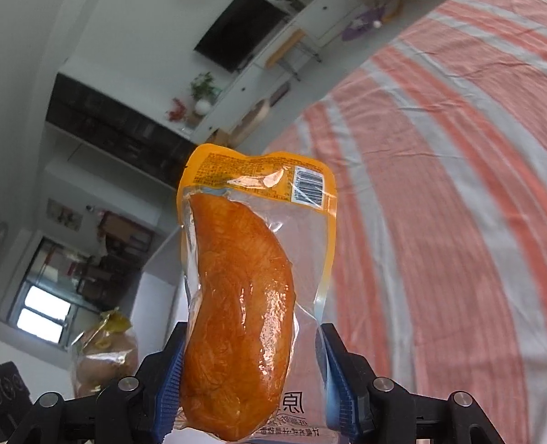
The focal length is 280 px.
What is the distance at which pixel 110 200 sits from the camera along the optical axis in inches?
160.72

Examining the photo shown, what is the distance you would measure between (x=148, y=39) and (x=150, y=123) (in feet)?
3.640

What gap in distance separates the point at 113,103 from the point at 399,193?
3.751 meters

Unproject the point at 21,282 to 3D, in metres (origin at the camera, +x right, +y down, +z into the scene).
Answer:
(-4.460, 0.921, 3.440)

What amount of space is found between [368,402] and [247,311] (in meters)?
0.048

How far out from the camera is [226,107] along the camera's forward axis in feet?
9.714

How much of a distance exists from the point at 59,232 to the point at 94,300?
1.649m

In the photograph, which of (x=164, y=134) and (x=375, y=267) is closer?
(x=375, y=267)

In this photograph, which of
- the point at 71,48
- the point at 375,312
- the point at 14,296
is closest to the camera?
the point at 375,312

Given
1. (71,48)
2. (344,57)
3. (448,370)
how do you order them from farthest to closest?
(71,48) > (344,57) > (448,370)

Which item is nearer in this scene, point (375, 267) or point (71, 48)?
point (375, 267)

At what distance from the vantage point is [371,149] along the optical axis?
1.097 ft

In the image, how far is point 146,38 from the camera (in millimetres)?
2469

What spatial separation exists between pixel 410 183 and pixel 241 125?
9.575 feet

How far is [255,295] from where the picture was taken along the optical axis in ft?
0.302

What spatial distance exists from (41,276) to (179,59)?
14.309 feet

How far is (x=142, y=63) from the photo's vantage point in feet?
8.848

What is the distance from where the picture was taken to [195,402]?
0.259ft

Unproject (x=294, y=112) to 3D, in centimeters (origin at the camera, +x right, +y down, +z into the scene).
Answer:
(17.8, -88.4, 216.4)

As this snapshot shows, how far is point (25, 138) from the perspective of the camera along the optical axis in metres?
2.717

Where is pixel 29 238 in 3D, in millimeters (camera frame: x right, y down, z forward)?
(-4728, 138, 3983)

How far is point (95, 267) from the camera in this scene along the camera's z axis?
4.406m

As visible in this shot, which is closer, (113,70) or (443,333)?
(443,333)
